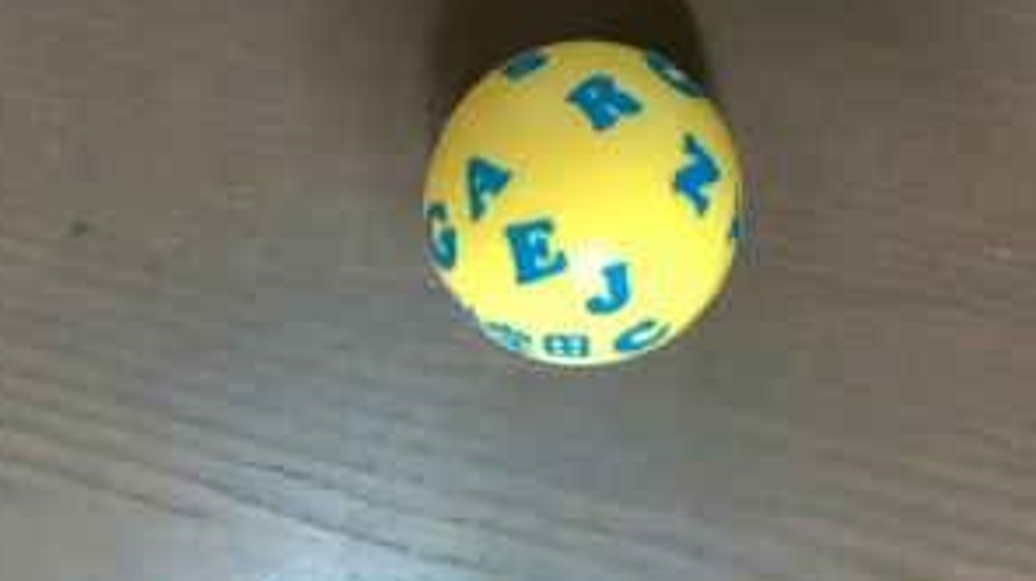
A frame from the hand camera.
Edge to edge, the ball at (582,201) spans 6.0 cm.
The ball at (582,201) appears at a camera distance of 20.8 cm.
